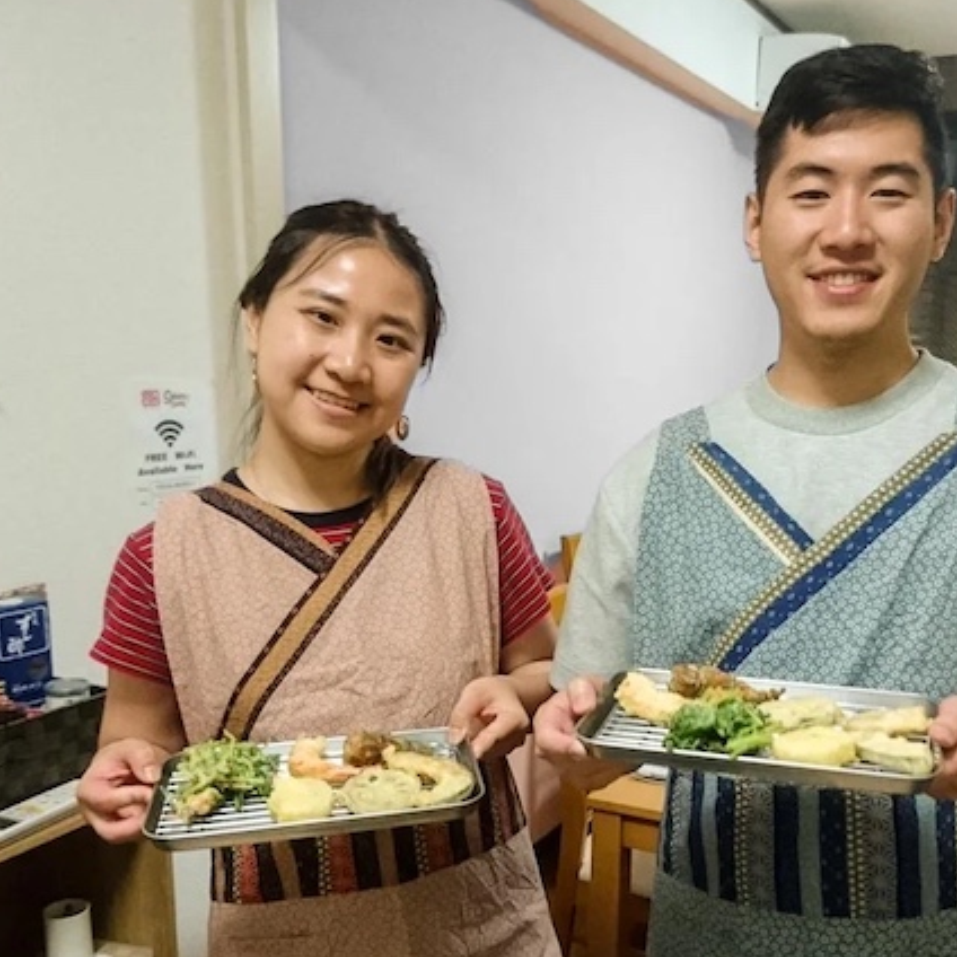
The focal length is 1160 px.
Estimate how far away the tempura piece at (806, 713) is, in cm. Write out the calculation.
Edge pixels: (766, 720), (842, 711)
True size ≈ 6.3 cm
Size in pixels = sqrt((842 - 766)^2 + (720 - 711)^2) = 77 px
Depth = focal length * true size / size in pixels = 1160 * 6.3 / 77 = 94.9 cm
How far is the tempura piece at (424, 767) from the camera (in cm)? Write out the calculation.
Edge pixels: (385, 765), (473, 781)
True size ≈ 8.1 cm
Size in pixels = sqrt((473 - 385)^2 + (781 - 765)^2) = 89 px
Depth = focal length * true size / size in pixels = 1160 * 8.1 / 89 = 105.6 cm
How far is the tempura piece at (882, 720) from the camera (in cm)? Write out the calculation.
Edge pixels: (843, 726), (930, 718)
True size ≈ 6.9 cm
Size in pixels = sqrt((930 - 843)^2 + (726 - 718)^2) = 87 px
Depth = focal length * true size / size in pixels = 1160 * 6.9 / 87 = 92.0 cm
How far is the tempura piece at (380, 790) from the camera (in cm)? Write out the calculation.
Edge pixels: (340, 793), (422, 785)
True size ≈ 7.2 cm
Size in pixels = sqrt((422 - 340)^2 + (793 - 785)^2) = 82 px
Depth = focal length * true size / size in pixels = 1160 * 7.2 / 82 = 101.9 cm
